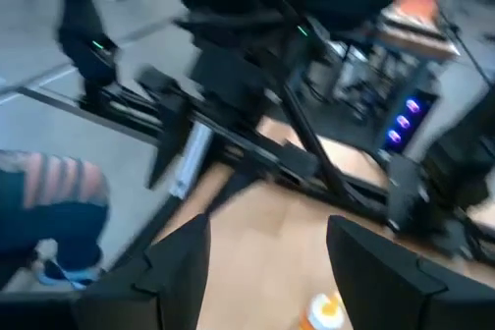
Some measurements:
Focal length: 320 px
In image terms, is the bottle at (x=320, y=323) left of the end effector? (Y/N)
N.
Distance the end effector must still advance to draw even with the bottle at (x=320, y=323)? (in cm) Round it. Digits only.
12
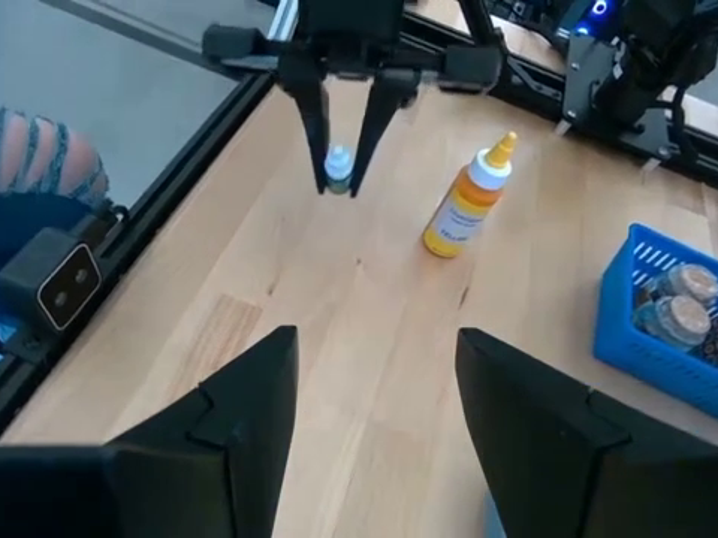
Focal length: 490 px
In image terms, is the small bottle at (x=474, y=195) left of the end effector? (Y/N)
N.
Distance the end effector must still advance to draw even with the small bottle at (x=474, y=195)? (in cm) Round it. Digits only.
25
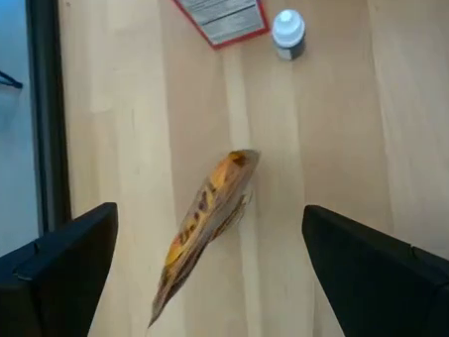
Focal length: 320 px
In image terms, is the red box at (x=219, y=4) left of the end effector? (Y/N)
N.
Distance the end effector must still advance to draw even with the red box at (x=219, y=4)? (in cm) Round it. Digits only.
10
